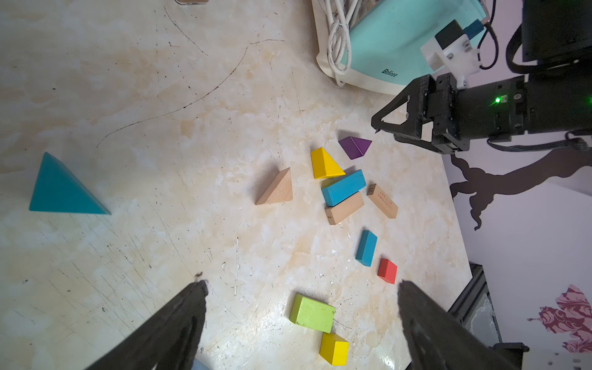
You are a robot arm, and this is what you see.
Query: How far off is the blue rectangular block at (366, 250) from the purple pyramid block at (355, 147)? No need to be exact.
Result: It's about 16 cm.
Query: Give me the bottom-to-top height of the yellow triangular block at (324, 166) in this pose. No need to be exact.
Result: It's 3 cm tall.
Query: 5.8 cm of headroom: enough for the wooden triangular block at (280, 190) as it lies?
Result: Yes.
